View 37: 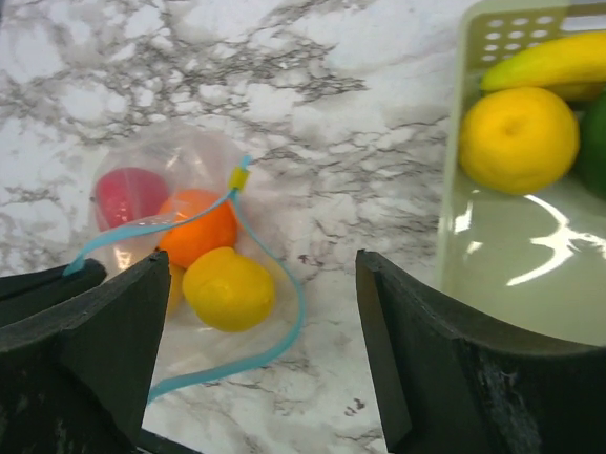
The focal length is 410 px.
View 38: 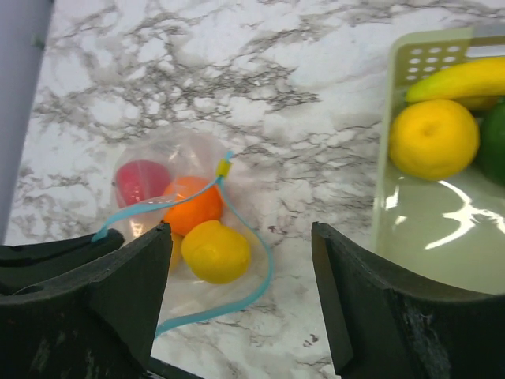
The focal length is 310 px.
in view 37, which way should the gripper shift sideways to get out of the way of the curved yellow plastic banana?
left
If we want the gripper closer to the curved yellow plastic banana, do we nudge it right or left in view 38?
right
